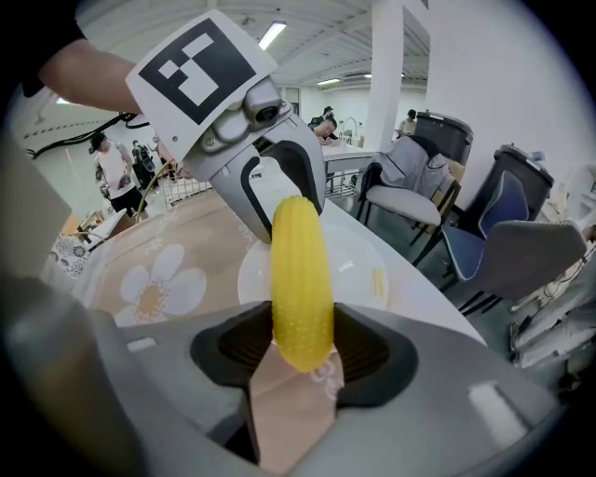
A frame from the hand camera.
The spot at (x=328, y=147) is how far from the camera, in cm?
137.6 cm.
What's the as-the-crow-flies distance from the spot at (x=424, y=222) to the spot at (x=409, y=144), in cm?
56.6 cm.
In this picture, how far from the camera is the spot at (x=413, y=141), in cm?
71.7 cm.
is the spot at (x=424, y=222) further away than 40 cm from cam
Yes.
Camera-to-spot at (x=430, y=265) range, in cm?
101.1 cm.
